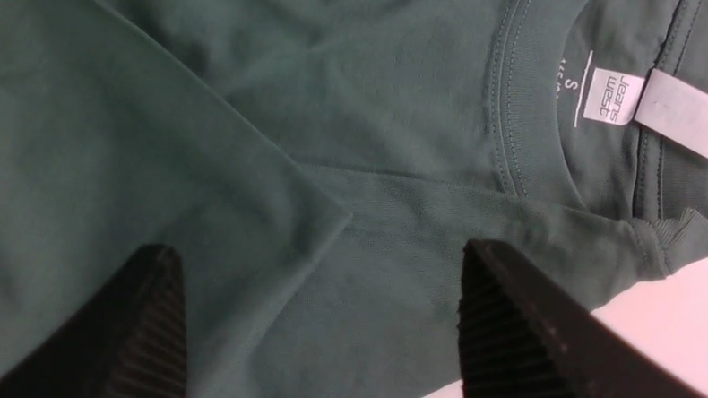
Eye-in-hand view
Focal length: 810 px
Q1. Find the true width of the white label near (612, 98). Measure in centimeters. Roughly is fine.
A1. 2

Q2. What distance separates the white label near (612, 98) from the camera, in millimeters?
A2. 315

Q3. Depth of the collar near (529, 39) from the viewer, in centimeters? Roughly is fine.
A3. 31

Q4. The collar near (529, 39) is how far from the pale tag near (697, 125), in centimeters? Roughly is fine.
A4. 7

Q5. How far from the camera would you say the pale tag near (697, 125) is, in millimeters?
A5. 310

